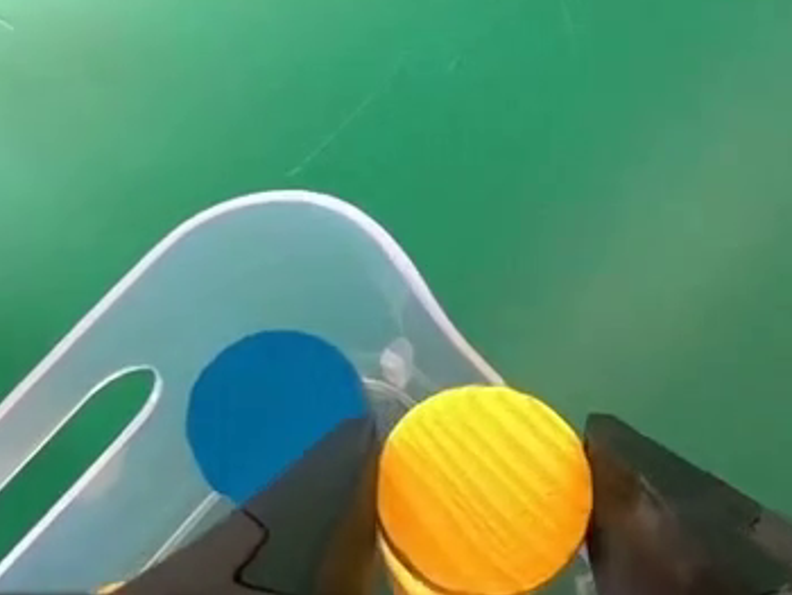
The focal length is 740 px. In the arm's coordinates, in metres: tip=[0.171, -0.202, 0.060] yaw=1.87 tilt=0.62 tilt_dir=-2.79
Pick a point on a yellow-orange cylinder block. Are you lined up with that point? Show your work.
Yellow-orange cylinder block: pixel (483, 492)
Going straight down, the gripper lands at: (484, 453)
Error right in the image: about -0.001 m
Error up in the image: about -0.006 m
Image right, in the arm's axes = (cos(yaw), sin(yaw)) = (cos(1.87), sin(1.87)) = (-0.295, 0.956)
Image up, in the arm's axes = (-sin(yaw), cos(yaw)) = (-0.956, -0.295)
Move = error right * image right + error up * image up = -0.001 * (-0.295, 0.956) + (-0.006) * (-0.956, -0.295) = (0.006, 0.001) m
New position = tip + move = (0.171, -0.202) + (0.006, 0.001) = (0.177, -0.201) m
Length of the move = sqrt(0.006^2 + 0.001^2) = 0.006 m
Lined up (within 0.02 m)? 0.006 < 0.02, so yes
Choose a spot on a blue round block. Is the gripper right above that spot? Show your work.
Blue round block: pixel (272, 410)
Going straight down, the gripper lands at: (484, 453)
Error right in the image: about -0.031 m
Error up in the image: about 0.007 m
Image right, in the arm's axes = (cos(yaw), sin(yaw)) = (cos(1.87), sin(1.87)) = (-0.295, 0.956)
Image up, in the arm's axes = (-sin(yaw), cos(yaw)) = (-0.956, -0.295)
Move = error right * image right + error up * image up = -0.031 * (-0.295, 0.956) + 0.007 * (-0.956, -0.295) = (0.002, -0.032) m
New position = tip + move = (0.171, -0.202) + (0.002, -0.032) = (0.173, -0.234) m
Length of the move = sqrt(0.002^2 + (-0.032)^2) = 0.032 m
Lined up (within 0.02 m)? 0.032 >= 0.02, so no
